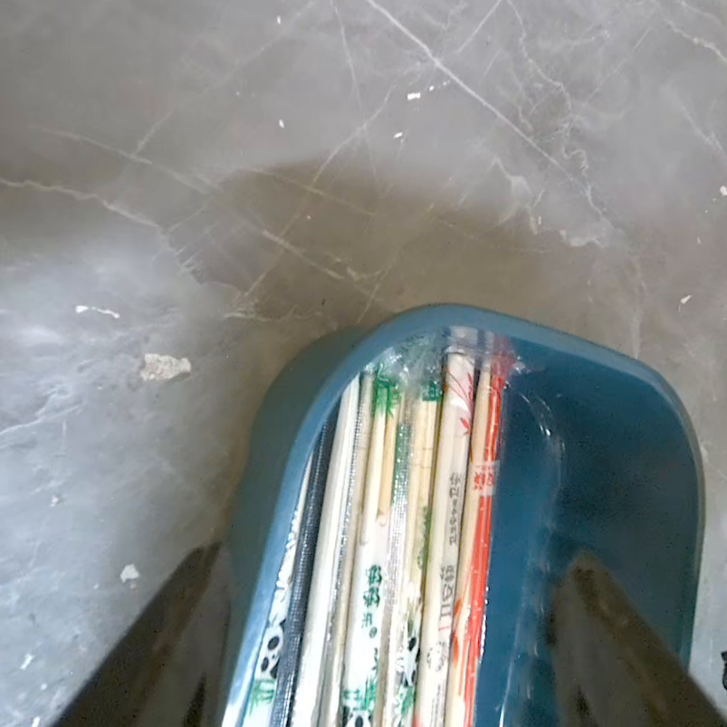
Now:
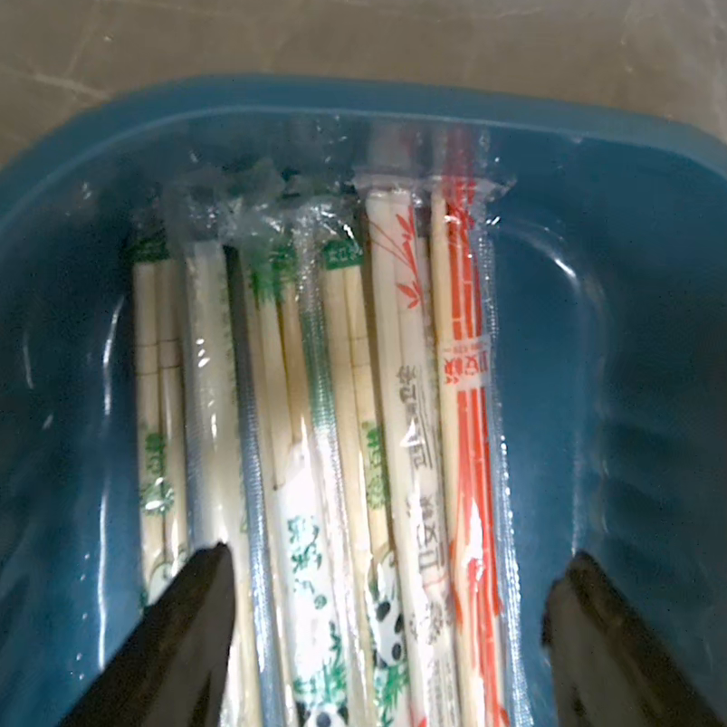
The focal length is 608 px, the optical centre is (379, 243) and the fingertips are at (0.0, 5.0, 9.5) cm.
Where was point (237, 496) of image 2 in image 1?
[337, 546]
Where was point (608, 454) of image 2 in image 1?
[551, 557]
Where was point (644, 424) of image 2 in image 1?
[577, 539]
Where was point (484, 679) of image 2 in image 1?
[465, 703]
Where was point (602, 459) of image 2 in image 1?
[546, 560]
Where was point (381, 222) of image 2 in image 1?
[457, 375]
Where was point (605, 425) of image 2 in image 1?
[551, 536]
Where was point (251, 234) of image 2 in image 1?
[381, 368]
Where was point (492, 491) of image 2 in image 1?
[484, 569]
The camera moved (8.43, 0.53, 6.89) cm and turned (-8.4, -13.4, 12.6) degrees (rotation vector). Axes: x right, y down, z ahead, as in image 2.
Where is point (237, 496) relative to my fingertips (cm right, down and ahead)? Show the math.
Match in image 1: (337, 546)
Lens distortion: small
Without the rotation = (337, 546) rotated by (8.4, 13.4, -12.6) degrees = (533, 434)
Parallax in x = 533 - 237 = 296 px
Pixels from centre = 533 - 379 = 154 px
Depth = (focal length · move right - pixels from centre · move ahead) / parallax = (608 · 8.43 - 154 · 6.89) / 296 = (5125.44 - 1061.06) / 296 = 4064.38 / 296 = 13.7 cm
Right of the camera ≈ -3.2 cm
Down from the camera ≈ 5.4 cm
From the fingertips = (right, down, depth) - fingertips = (-3.2, 5.4, 13.7) - (0.0, 5.0, 9.5) = (-3.2, 0.4, 4.2) cm
Between the fingers? no
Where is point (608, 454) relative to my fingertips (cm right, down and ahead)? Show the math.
Match in image 1: (551, 557)
Lens distortion: small
Without the rotation = (551, 557) rotated by (8.4, 13.4, -12.6) degrees = (762, 417)
Parallax in x = 762 - 608 = 154 px
Pixels from centre = 762 - 379 = 383 px
Depth = (focal length · move right - pixels from centre · move ahead) / parallax = (608 · 8.43 - 383 · 6.89) / 154 = (5125.44 - 2638.87) / 154 = 2486.57 / 154 = 16.1 cm
Right of the camera ≈ 6.1 cm
Down from the camera ≈ 5.3 cm
From the fingertips = (right, down, depth) - fingertips = (6.1, 5.3, 16.1) - (0.0, 5.0, 9.5) = (6.1, 0.3, 6.6) cm
Between the fingers? no
